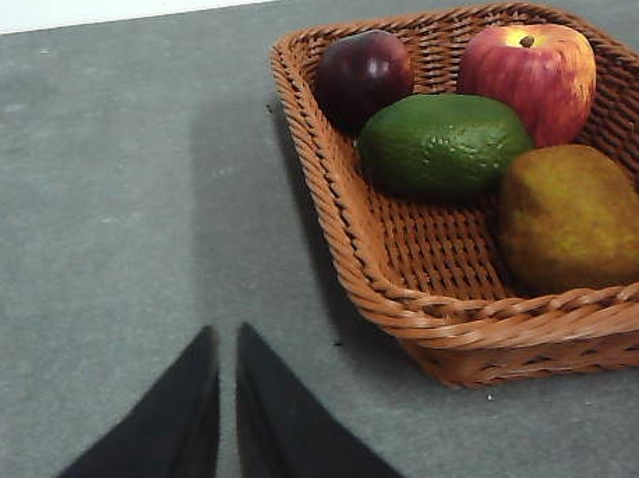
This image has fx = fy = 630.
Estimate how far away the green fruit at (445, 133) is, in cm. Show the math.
True span ≈ 5.6 cm
Endpoints: (445, 94), (445, 202)
Span in the image = 202 - 94 = 108 px
Depth = focal length * true span / span in the image = 630 * 5.6 / 108 = 32.7 cm
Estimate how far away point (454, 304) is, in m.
0.216
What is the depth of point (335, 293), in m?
0.303
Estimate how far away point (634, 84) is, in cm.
33.1
